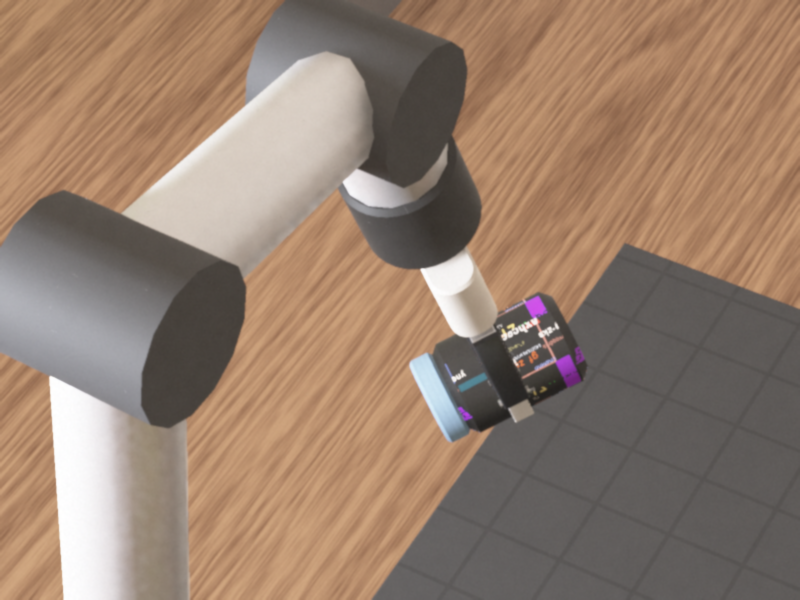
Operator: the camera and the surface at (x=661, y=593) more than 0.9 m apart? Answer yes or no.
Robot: yes
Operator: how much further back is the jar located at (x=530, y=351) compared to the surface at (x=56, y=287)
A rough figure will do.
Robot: about 0.4 m
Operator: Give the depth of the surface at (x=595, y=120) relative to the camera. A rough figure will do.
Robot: about 3.4 m
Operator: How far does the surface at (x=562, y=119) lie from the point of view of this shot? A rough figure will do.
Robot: about 3.4 m
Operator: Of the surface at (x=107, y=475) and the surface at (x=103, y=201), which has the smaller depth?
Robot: the surface at (x=107, y=475)
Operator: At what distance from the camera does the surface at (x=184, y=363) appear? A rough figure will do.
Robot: about 1.0 m
